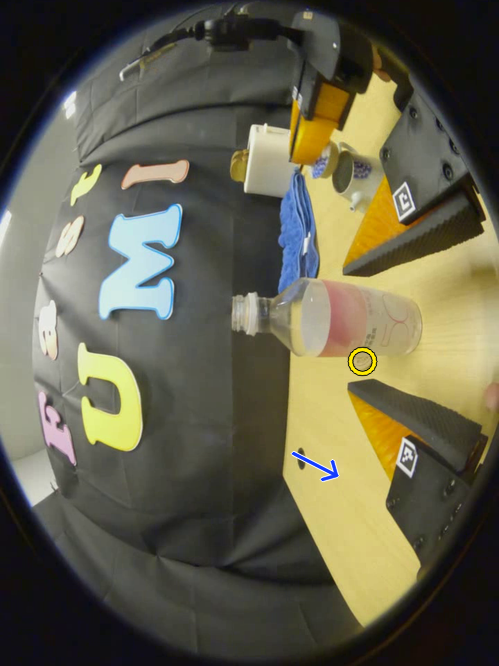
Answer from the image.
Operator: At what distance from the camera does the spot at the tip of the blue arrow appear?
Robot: Approx. 12.1 inches.
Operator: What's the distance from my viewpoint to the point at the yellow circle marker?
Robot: Approx. 10.8 inches.
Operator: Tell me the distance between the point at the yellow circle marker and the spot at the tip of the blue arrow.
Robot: Approx. 8.6 inches.
